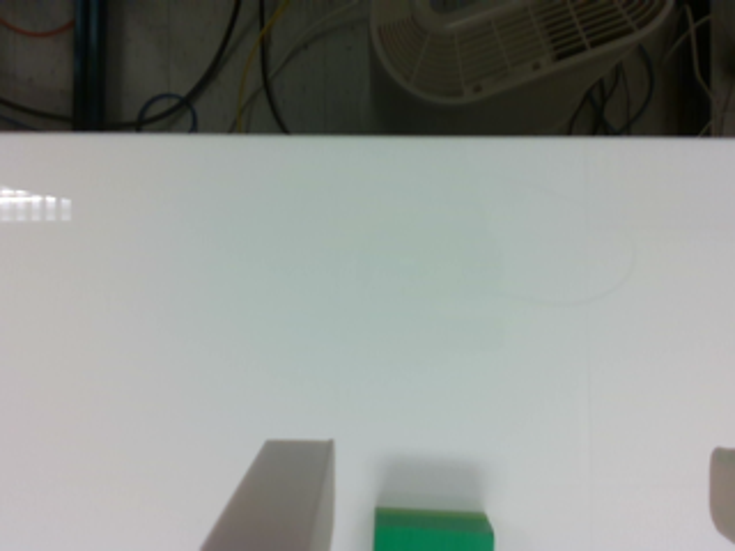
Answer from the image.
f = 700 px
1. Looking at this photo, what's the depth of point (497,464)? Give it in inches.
It's roughly 14.7 in from the lens.
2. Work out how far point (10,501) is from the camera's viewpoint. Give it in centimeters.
I'd estimate 37.6 cm.
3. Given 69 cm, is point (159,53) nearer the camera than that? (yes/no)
no
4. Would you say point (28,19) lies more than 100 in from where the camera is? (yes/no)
no
